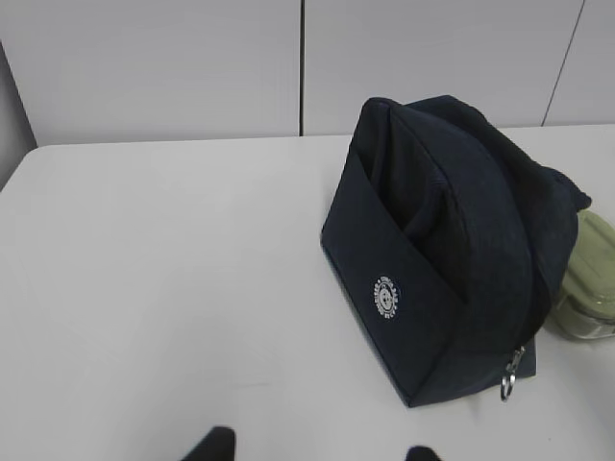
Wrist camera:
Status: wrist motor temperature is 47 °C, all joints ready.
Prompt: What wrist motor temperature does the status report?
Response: 47 °C

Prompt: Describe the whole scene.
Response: A dark fabric bag with a pale emblem and a small metal clip sits on a plain white surface. An olive-green object is partly visible behind it at the right edge. Pale panels with dark seams form the background, and dark gripper tips show at the bottom.

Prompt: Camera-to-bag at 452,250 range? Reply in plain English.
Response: Approximately 33.7 centimeters.

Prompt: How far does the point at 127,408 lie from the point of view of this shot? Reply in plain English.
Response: 38.2 centimeters.

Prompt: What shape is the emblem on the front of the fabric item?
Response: The emblem is round.

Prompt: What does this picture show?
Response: It shows a dark fabric bag on a white surface with part of an olive-green object beside it.

